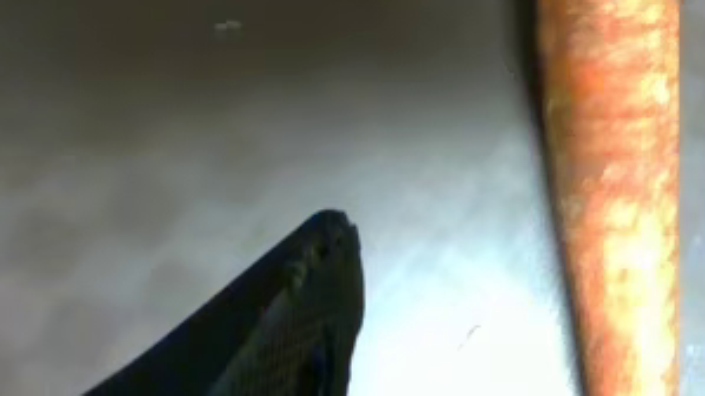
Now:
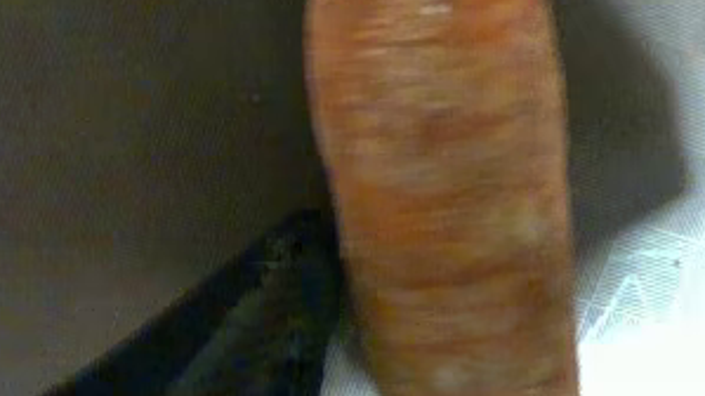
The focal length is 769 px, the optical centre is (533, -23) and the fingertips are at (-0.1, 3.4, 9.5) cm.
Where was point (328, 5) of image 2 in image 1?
out of view
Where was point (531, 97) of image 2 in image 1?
[668, 19]
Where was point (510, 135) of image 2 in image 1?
[656, 38]
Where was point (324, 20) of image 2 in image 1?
out of view
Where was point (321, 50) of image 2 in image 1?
out of view
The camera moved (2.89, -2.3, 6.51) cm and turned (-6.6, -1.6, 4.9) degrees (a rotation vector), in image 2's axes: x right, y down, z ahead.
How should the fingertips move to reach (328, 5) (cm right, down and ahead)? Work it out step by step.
Same point in image 1: out of view, so can't triangulate
Depth ≈ 7.7 cm
Right of the camera = (x − centre x) × depth ÷ focal length = (328 − 533) × 7.7 ÷ 769 = -2.1 cm
Down from the camera = (y − centre y) × depth ÷ focal length = (5 − (-23)) × 7.7 ÷ 769 = 0.3 cm
From the fingertips = (right, down, depth) − fingertips = (-2.1, 0.3, 7.7) − (-0.1, 3.4, 9.5) = (-2.0, -3.1, -1.8) cm
Between the fingers? no
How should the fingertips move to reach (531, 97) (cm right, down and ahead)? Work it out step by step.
Same point in image 1: (668, 19)
Lens distortion: small
Corrected for the turn = (668, 19) rotated by (6.6, 1.6, -4.9) degrees = (690, -82)
Disparity in y = -82 − 97 = -179 px
Pixels from centre = -82 − (-23) = -59 px
Depth = (focal length × move down − pixels from centre × move ahead) ÷ disparity = (769 × (-2.3) − (-59) × 6.51) ÷ (-179) = (-1768.7 − (-384.09)) ÷ (-179) = -1384.61 ÷ (-179) = 7.7 cm
Right of the camera = (x − centre x) × depth ÷ focal length = (531 − 533) × 7.7 ÷ 769 = 0.0 cm
Down from the camera = (y − centre y) × depth ÷ focal length = (97 − (-23)) × 7.7 ÷ 769 = 1.2 cm
From the fingertips = (right, down, depth) − fingertips = (0.0, 1.2, 7.7) − (-0.1, 3.4, 9.5) = (0.1, -2.2, -1.8) cm
Between the fingers? no
